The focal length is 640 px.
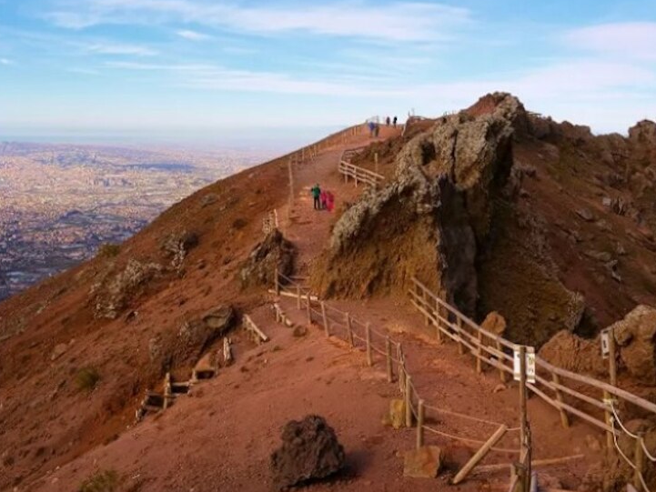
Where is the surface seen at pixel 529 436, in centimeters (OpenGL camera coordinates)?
(231, -220, -774)

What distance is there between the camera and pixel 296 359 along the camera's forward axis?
1418 centimetres

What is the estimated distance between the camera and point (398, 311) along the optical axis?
1685 cm

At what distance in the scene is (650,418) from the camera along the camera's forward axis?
8.40 metres

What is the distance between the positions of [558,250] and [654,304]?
20.2 ft

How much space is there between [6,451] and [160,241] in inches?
531

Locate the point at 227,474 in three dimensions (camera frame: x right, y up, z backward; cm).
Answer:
(-149, -336, -964)

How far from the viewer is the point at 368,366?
514 inches

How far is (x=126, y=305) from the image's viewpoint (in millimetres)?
22752

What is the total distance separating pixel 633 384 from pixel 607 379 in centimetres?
55

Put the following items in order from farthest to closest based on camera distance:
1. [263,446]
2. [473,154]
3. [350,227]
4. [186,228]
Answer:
[186,228] > [473,154] > [350,227] > [263,446]

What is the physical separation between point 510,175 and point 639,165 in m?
21.2

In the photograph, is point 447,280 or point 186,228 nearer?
point 447,280

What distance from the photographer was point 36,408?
16.8 m

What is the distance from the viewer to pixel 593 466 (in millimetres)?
8555

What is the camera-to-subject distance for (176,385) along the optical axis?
14982 mm

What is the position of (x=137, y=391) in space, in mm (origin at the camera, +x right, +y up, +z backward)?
(-4644, -3539, -15671)

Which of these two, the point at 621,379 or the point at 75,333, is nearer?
the point at 621,379

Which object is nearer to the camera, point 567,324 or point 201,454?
point 201,454

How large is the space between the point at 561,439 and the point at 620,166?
35897mm

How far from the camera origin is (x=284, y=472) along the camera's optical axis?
8.91 metres

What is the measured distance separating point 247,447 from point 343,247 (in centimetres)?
792

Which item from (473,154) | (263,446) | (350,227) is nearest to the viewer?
(263,446)
